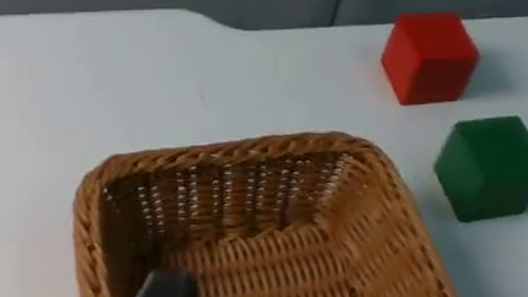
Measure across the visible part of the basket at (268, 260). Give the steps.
Real span ≈ 20.4 cm
Edge pixels: (75, 268), (443, 268)
Apparent span = 443 − 75 = 368 px
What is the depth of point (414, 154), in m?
0.649
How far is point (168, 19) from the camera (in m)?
0.713
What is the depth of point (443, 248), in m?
0.593
